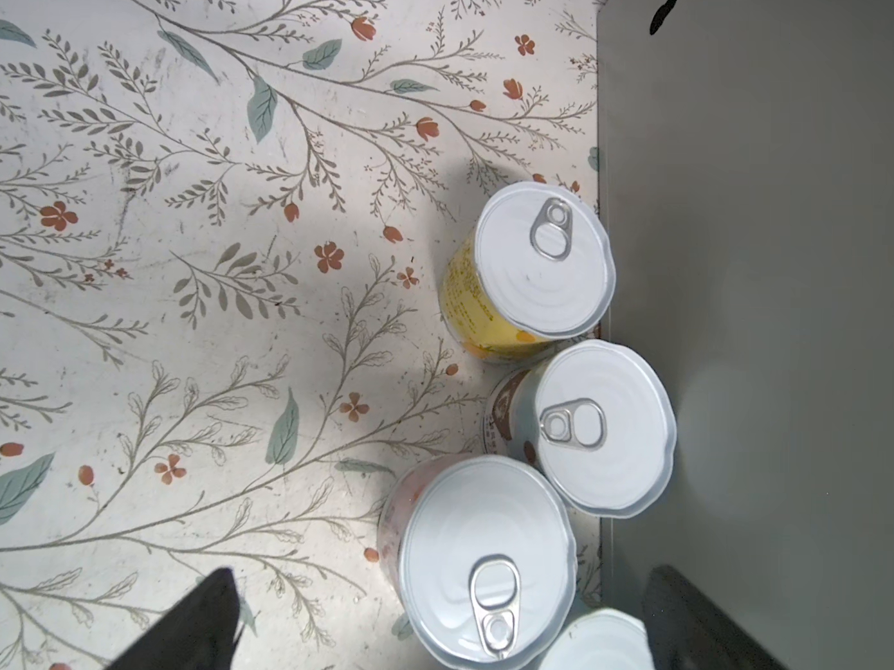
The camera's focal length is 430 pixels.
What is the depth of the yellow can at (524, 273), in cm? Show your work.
Actual size ≈ 7.1 cm
Edges: (492, 196), (552, 341)
Apparent size = √((552 - 492)² + (341 - 196)²) = 157 px
Depth = focal length × actual size / apparent size = 430 × 7.1 / 157 = 19.4 cm
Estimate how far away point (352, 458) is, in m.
0.223
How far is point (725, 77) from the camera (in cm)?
20.9
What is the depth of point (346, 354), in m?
0.233
